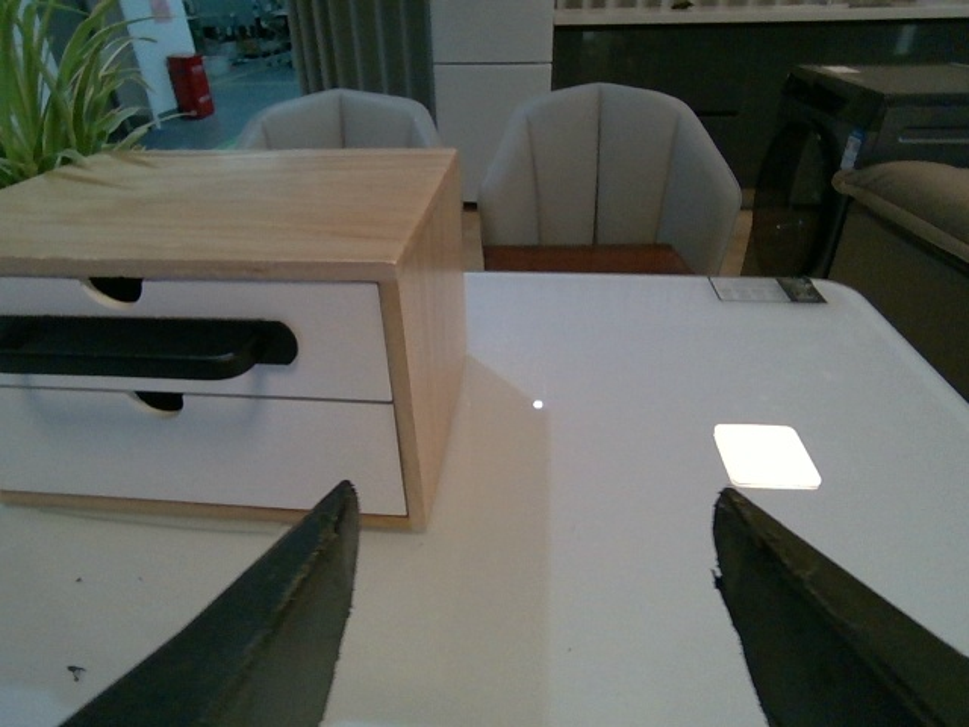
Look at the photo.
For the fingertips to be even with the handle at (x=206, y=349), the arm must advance 23 cm.
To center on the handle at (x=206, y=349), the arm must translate left.
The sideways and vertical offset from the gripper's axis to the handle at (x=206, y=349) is 17 cm to the left and 9 cm down.
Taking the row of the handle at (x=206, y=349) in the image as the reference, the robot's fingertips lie below it.
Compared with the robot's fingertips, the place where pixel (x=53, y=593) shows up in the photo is lower.
